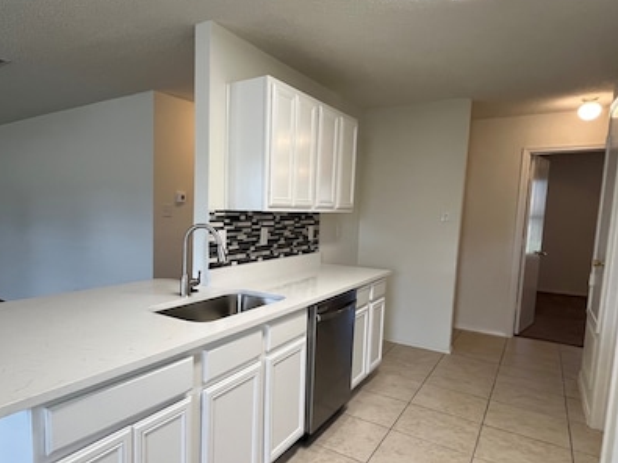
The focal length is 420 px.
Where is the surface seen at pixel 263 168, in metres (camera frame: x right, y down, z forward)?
(-0.28, -0.37, 2.42)

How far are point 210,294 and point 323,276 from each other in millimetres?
1139

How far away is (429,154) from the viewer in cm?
433

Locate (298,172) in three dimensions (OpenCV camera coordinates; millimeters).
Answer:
(-97, -376, 2739)

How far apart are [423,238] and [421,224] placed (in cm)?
14

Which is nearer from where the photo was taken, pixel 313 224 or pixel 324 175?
pixel 324 175

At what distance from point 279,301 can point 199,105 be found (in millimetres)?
1222

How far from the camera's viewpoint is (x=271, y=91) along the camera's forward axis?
241 cm

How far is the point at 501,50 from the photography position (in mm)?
2969

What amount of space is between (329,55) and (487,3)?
0.98 metres

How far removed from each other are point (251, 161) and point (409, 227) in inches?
95.2

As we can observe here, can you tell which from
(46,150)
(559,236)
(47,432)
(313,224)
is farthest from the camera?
(559,236)

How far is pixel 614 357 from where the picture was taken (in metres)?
2.56

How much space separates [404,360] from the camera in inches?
156

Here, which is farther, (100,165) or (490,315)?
(490,315)

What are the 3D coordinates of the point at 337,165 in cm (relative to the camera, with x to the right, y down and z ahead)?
(18, -50, 326)

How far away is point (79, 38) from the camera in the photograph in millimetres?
2457

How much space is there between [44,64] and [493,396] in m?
4.17

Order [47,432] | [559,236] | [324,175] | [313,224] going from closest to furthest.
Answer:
1. [47,432]
2. [324,175]
3. [313,224]
4. [559,236]

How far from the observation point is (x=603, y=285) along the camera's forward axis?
3.13 meters

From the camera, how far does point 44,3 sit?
2.00m

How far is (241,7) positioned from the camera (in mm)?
2170
